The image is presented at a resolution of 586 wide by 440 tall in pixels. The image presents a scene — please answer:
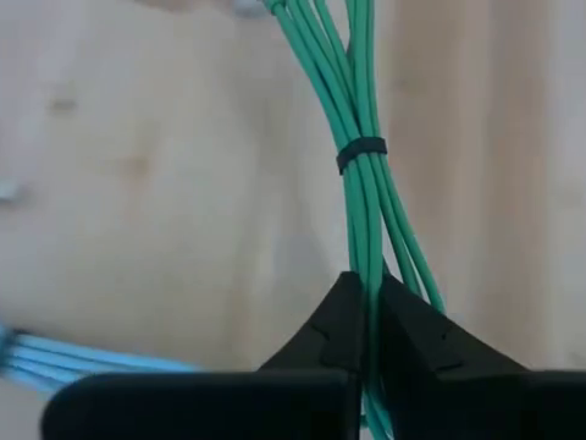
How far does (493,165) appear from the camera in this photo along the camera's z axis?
6.75 inches

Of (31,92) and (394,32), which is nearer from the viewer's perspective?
(31,92)

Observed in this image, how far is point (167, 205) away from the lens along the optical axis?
0.151 metres

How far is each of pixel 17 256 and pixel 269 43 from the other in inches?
4.90

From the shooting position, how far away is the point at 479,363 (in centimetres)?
5.7

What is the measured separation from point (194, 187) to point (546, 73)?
178mm

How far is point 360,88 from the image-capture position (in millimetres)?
105

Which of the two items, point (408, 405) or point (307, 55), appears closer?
point (408, 405)

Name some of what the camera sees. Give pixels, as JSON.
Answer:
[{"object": "black tie", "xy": [358, 148]}]

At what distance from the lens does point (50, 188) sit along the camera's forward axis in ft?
0.486

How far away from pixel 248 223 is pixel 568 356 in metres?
0.145

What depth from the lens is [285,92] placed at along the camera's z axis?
0.549 ft

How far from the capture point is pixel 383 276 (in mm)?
99

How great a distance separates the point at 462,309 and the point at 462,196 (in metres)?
0.049

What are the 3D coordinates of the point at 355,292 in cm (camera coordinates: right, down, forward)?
(1.5, 1.7, 8.9)

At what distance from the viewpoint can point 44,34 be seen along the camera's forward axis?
0.526 feet

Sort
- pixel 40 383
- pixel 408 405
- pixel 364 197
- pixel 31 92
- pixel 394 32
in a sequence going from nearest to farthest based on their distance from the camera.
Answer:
1. pixel 408 405
2. pixel 364 197
3. pixel 40 383
4. pixel 31 92
5. pixel 394 32

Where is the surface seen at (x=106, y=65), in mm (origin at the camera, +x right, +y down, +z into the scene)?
(-72, -60, 161)
